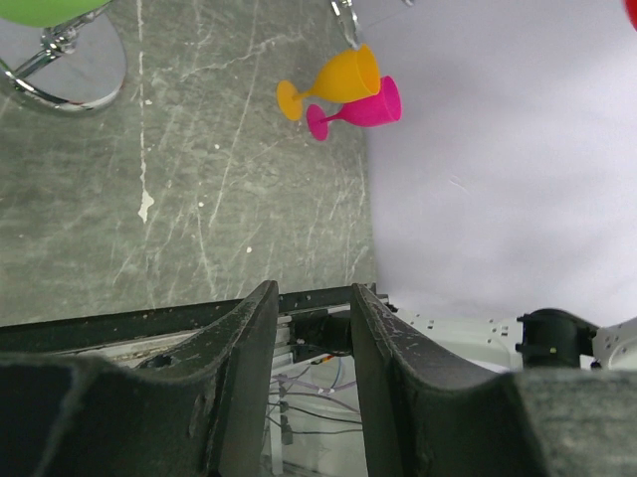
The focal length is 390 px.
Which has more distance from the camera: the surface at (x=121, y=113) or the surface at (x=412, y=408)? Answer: The surface at (x=121, y=113)
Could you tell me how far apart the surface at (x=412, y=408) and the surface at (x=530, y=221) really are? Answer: Approx. 85.1 cm
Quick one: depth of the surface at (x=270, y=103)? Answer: Approx. 67.3 cm
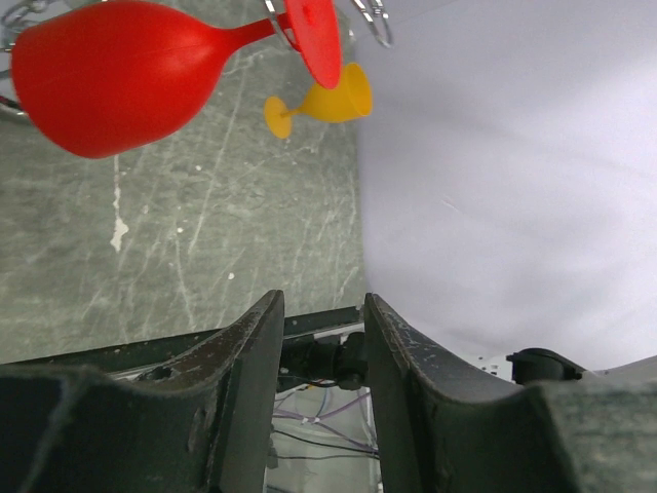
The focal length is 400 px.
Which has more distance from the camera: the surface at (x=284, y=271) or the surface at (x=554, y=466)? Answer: The surface at (x=284, y=271)
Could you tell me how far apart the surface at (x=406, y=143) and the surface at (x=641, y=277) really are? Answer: Approx. 53.8 cm
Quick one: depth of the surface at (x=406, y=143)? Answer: Approx. 94.8 cm
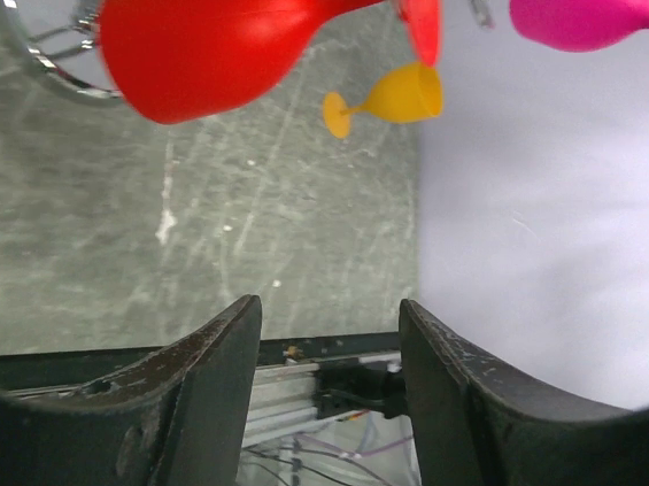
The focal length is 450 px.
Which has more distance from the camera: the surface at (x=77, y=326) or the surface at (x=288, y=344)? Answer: The surface at (x=288, y=344)
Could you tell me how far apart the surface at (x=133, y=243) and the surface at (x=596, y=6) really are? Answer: Approx. 44.7 cm
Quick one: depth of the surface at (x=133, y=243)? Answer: Approx. 44.1 cm
